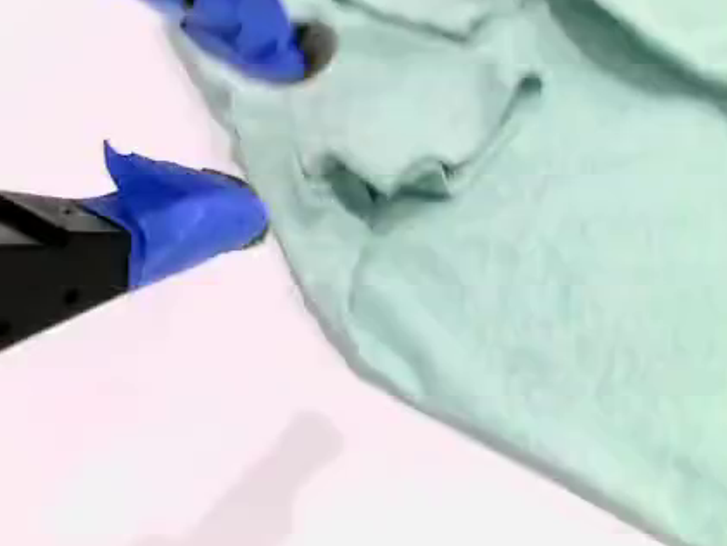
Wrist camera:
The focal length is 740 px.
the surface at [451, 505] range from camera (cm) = 15
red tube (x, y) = not in view
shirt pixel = [581, 213]
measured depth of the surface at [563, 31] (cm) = 20
